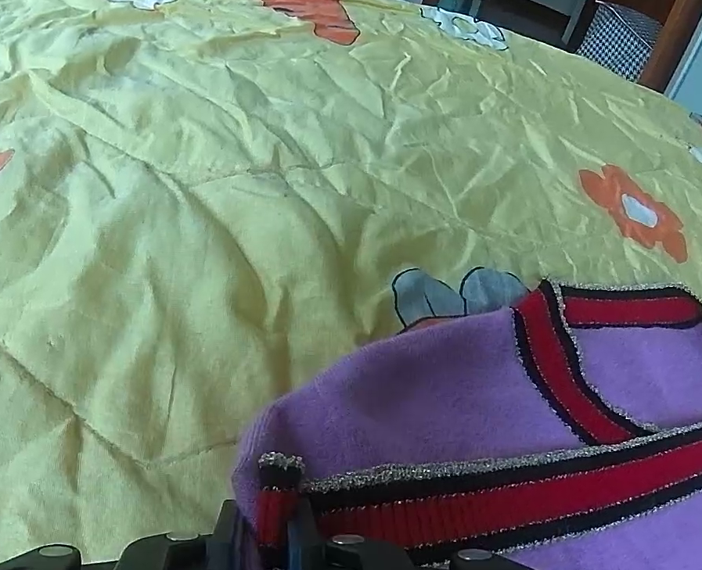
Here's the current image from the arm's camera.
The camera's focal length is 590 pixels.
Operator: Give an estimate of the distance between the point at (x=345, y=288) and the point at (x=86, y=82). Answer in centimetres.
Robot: Estimated: 20.1 cm.
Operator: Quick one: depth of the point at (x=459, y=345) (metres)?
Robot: Somewhere near 0.219 m.
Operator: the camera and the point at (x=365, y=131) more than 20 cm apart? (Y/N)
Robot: Y.
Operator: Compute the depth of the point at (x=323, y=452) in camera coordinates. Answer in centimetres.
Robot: 17.0 cm or so.
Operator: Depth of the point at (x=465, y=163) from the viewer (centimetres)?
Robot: Its depth is about 34.6 cm.
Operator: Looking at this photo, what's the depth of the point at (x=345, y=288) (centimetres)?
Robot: Around 23.0 cm.
